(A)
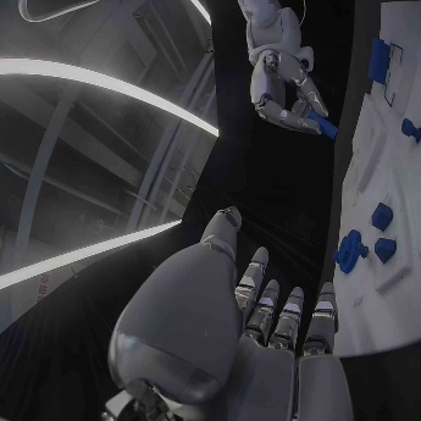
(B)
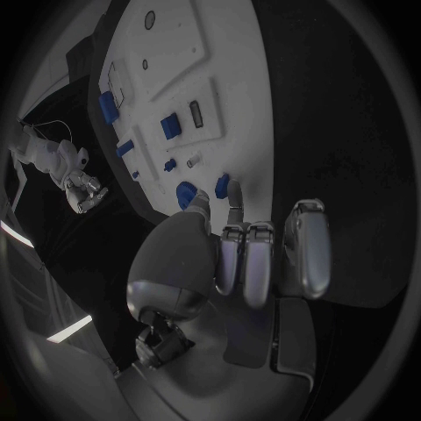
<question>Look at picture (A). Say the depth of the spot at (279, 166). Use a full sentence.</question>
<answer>The spot at (279, 166) has a depth from the camera of 1.34m.</answer>
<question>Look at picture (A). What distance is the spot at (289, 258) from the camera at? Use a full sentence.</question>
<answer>Measured from the camera, the spot at (289, 258) is 0.98m away.</answer>
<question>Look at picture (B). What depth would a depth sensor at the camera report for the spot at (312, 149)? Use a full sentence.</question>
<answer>The camera's distance to the spot at (312, 149) comes out to 0.08m.</answer>
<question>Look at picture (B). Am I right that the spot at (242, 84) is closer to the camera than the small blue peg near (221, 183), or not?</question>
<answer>yep</answer>
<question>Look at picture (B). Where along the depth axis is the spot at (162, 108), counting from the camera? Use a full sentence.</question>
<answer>The camera is separated from the spot at (162, 108) by 0.12m.</answer>
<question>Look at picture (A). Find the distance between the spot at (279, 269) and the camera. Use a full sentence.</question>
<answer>The range from the camera to the spot at (279, 269) is 0.96m.</answer>
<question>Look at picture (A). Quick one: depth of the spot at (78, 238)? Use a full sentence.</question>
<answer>Measured from the camera, the spot at (78, 238) is 2.03m away.</answer>
